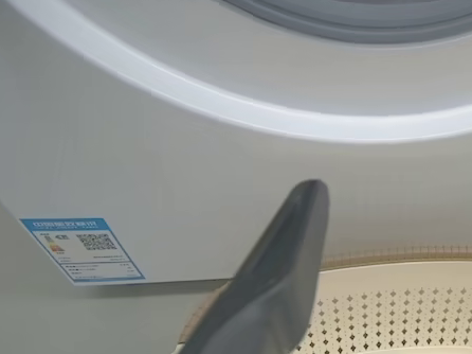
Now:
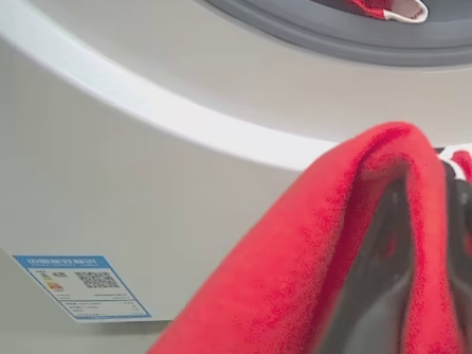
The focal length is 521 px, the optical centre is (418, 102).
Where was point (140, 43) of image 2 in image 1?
[143, 23]
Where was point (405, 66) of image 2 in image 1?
[372, 42]
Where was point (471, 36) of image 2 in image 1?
[427, 16]
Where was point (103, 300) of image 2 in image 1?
[100, 262]
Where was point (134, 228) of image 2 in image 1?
[134, 191]
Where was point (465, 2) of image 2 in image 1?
out of view
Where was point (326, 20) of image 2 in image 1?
[304, 3]
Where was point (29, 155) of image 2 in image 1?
[42, 123]
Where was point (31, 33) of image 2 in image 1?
[49, 14]
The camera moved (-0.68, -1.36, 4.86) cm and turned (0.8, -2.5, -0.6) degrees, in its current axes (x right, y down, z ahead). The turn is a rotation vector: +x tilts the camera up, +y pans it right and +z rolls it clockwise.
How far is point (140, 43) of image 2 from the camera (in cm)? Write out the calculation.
Same point in image 1: (143, 23)
Lens distortion: small
Corrected for the turn = (143, 23) rotated by (-0.8, 2.5, 0.6) degrees = (173, 29)
Disparity in x = 173 - 140 = 33 px
Pixels from centre = 173 - 418 = -245 px
Depth = (focal length · move right - pixels from centre · move ahead) / disparity = (521 · (-0.68) - (-245) · 4.86) / 33 = (-354.28 - (-1190.7)) / 33 = 836.42 / 33 = 25.3 cm
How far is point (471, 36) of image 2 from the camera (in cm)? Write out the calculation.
Same point in image 1: (427, 16)
Lens distortion: small
Corrected for the turn = (427, 16) rotated by (-0.8, 2.5, 0.6) degrees = (451, 24)
Disparity in x = 451 - 471 = -20 px
Pixels from centre = 451 - 418 = 33 px
Depth = (focal length · move right - pixels from centre · move ahead) / disparity = (521 · (-0.68) - 33 · 4.86) / (-20) = (-354.28 - 160.38) / (-20) = -514.66 / (-20) = 25.7 cm
